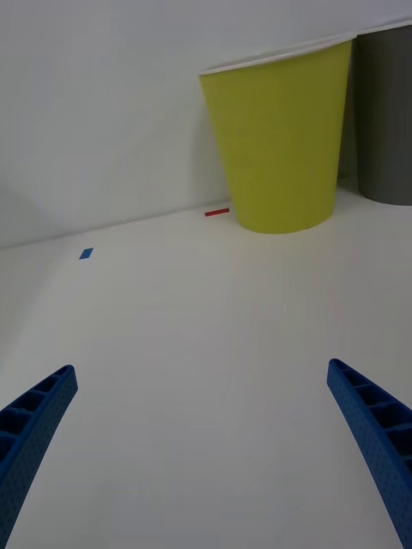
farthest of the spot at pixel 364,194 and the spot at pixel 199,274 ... spot at pixel 364,194
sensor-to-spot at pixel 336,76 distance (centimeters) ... 39.3
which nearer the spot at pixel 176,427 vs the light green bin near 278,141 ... spot at pixel 176,427
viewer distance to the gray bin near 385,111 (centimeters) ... 44.0
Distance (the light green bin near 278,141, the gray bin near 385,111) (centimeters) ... 15.5
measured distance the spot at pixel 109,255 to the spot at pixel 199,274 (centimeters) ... 19.6
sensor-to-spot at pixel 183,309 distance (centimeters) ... 40.6
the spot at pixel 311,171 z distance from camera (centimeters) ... 45.2
